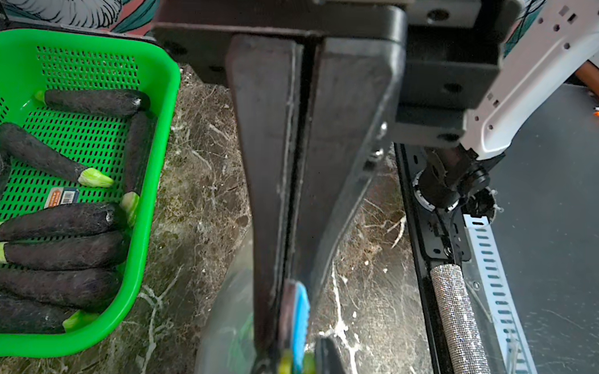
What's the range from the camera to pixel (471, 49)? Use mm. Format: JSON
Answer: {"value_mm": 103}
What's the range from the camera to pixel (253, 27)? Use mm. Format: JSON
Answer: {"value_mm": 91}
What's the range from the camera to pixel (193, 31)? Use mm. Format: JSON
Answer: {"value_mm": 95}
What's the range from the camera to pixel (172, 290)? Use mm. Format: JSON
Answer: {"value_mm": 478}
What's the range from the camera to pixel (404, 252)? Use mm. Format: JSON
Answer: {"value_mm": 554}
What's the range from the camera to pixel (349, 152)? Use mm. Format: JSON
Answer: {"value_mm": 92}
